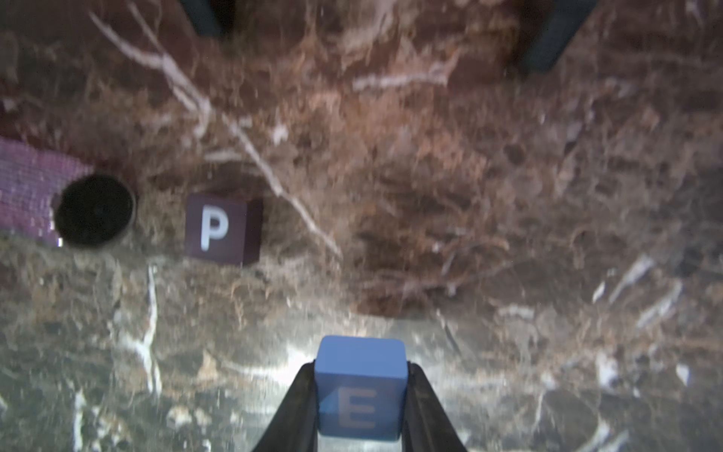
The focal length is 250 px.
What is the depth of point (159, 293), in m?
0.143
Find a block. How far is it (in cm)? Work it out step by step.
Position in the image: (360, 366)
Endpoints: (317, 385), (405, 391)
Apparent size = sqrt((405 - 317)^2 + (391 - 385)^2) = 88 px
Physical size: about 2.8 cm
Distance from the camera = focal length * physical size / apparent size = 250 * 2.8 / 88 = 8.0 cm
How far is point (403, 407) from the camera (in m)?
0.080
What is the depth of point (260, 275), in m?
0.134
